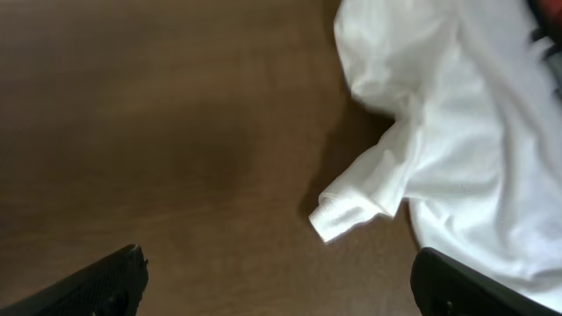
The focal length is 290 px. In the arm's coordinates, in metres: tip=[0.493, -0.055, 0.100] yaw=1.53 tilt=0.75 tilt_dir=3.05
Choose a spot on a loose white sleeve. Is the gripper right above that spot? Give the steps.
Loose white sleeve: at (360, 197)
Where the gripper would land: (271, 255)
Gap right in the image ≈ 0.058 m
Gap up in the image ≈ 0.037 m
Image right, in the arm's axes = (cos(yaw), sin(yaw)) = (cos(1.53), sin(1.53)) = (0.041, 0.999)
Image up, in the arm's axes = (-sin(yaw), cos(yaw)) = (-0.999, 0.041)
Move = gap right × image right + gap up × image up = 0.058 × (0.041, 0.999) + 0.037 × (-0.999, 0.041) = (-0.035, 0.059) m
Goal = tip + move = (0.493, -0.055) + (-0.035, 0.059) = (0.458, 0.004) m
Length of the move = √((-0.035)² + 0.059²) = 0.069 m
Lined up (within 0.02 m)? 0.069 ≥ 0.02, so no
